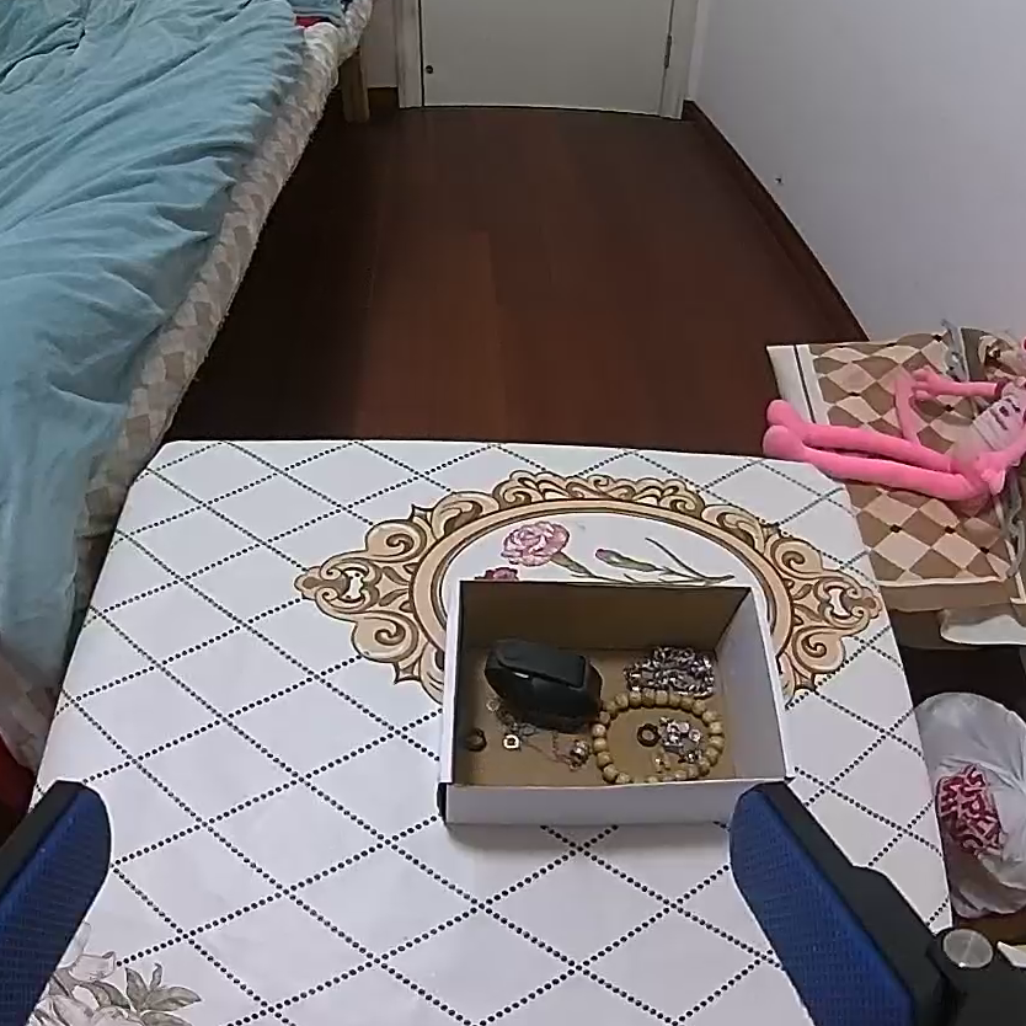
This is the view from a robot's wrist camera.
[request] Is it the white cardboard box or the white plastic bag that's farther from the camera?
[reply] the white plastic bag
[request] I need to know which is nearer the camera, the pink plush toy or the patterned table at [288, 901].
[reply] the patterned table
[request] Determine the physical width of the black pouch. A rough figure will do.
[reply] approx. 65 millimeters
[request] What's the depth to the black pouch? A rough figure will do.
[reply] approx. 403 millimeters
